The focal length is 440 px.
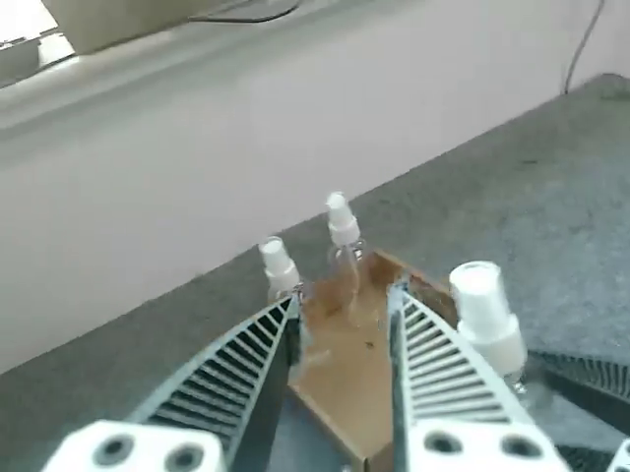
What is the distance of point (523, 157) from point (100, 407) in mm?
537

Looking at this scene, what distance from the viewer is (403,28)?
50.1 centimetres

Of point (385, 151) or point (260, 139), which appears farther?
point (385, 151)

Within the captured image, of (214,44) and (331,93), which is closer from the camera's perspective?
(214,44)

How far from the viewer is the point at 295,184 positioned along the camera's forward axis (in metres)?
0.539

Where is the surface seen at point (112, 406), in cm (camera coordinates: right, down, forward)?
(-19.0, 16.0, 42.0)

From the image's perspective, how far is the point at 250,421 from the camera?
0.291ft

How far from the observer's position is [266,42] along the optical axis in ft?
1.444

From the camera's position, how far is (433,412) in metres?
0.084

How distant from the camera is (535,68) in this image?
62.6 cm

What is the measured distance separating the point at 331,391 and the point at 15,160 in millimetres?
341

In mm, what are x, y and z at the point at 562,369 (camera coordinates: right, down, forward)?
(107, 58, 193)

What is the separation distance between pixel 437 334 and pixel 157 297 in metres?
0.469

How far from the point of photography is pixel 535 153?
1.782 ft

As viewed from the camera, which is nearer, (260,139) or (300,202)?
(260,139)

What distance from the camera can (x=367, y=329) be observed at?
0.411 metres

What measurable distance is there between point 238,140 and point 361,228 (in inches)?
6.75

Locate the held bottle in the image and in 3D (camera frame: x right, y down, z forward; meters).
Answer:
(484, 315), at (0.061, 0.028, 0.160)
